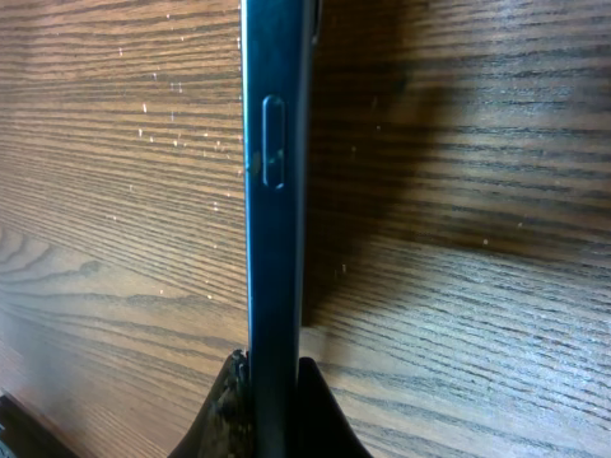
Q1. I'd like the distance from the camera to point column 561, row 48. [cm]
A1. about 8.6 cm

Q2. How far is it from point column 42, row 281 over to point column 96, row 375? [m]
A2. about 0.071 m

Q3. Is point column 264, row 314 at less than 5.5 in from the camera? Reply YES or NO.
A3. YES

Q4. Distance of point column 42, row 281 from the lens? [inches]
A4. about 10.3 in

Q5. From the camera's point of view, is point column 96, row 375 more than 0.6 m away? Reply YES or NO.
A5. NO

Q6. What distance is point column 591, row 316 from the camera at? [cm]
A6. about 9.9 cm

